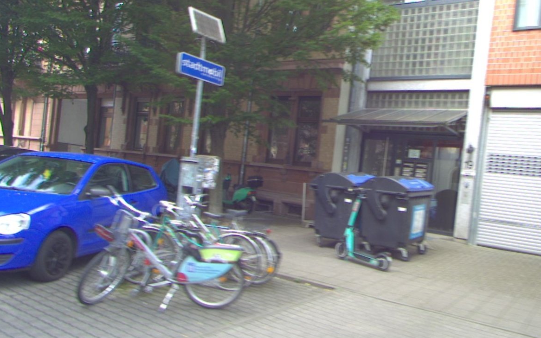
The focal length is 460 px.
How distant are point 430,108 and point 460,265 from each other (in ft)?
16.9

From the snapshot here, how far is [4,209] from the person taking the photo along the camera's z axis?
537 cm

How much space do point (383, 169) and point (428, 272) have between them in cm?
733

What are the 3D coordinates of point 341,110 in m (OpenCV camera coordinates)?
(2.06, -1.62, 13.11)

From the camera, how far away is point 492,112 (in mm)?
10527

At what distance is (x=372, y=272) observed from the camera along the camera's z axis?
698cm

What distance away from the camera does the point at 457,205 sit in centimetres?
1263

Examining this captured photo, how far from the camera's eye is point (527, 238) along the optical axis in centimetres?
972

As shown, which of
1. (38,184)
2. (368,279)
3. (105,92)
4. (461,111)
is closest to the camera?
(368,279)

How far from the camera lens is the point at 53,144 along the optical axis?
23.6 meters

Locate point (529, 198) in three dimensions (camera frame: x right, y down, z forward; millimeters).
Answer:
(5961, 639, 9789)

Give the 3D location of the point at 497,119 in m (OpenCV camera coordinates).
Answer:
(5.46, -1.17, 10.43)

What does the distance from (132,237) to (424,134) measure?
8.94 meters

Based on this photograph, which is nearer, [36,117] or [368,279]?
[368,279]

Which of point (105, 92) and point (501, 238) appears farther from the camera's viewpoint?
point (105, 92)

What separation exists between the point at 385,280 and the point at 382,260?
0.55 m

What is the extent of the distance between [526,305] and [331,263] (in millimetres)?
3071

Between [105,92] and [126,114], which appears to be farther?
[105,92]

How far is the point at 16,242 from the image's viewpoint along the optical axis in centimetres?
524

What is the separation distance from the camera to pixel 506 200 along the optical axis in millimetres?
10134

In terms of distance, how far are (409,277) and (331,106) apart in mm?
7383

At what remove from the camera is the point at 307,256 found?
8.01m

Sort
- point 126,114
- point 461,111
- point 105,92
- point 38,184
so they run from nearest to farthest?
point 38,184 < point 461,111 < point 126,114 < point 105,92
